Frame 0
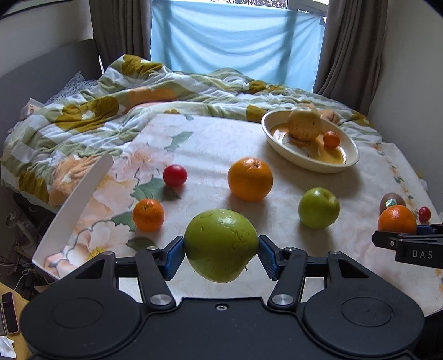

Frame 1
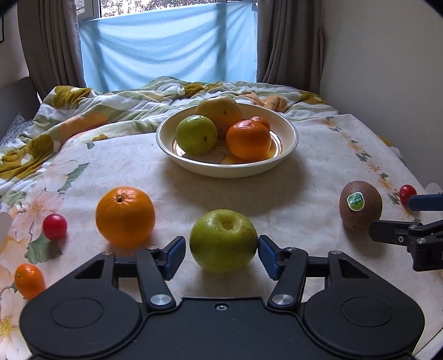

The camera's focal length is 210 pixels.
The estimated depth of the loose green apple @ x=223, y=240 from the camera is 12.5 centimetres.
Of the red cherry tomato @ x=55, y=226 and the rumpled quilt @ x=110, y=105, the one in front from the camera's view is the red cherry tomato.
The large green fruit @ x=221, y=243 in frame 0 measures 4.4 centimetres across.
